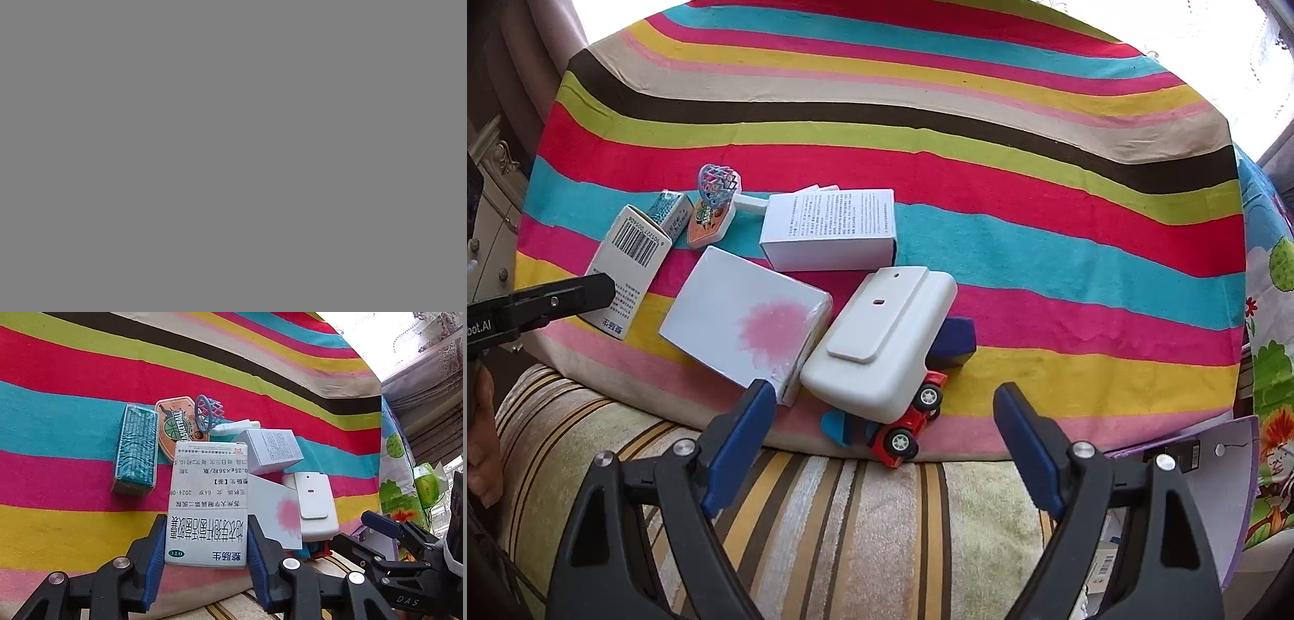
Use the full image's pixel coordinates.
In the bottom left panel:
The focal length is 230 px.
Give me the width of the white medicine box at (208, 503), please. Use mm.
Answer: About 39 mm.
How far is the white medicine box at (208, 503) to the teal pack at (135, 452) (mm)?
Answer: About 79 mm.
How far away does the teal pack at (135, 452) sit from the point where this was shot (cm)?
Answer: About 16.0 cm.
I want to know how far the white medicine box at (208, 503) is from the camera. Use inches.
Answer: About 4.2 in.
